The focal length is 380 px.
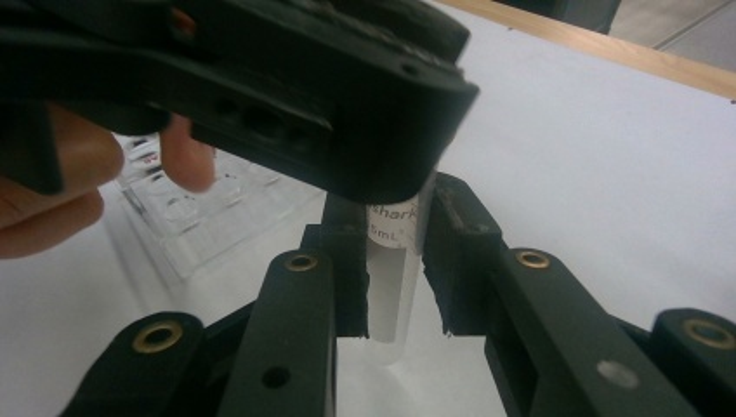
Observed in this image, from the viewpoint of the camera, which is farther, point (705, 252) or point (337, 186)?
point (705, 252)

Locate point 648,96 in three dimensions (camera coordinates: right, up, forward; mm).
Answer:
(222, 89, 296)

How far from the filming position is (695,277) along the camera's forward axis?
186 mm

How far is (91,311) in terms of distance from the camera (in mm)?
185

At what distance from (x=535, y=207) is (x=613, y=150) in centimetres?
8.5

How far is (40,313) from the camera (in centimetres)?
18.6

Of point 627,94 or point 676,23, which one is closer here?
point 627,94

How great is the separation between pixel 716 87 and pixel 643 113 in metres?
0.125

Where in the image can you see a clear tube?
(393, 278)

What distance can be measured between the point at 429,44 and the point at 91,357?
194mm

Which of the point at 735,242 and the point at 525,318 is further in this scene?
the point at 735,242

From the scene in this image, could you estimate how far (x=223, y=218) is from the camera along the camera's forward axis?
209mm

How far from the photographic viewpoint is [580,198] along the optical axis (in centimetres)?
22.5

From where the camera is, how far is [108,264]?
204 millimetres

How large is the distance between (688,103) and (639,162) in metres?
0.096

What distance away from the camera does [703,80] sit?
34.7cm

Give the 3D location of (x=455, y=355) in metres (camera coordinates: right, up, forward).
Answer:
(0.039, -0.064, 0.165)

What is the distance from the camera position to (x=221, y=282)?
7.64 inches
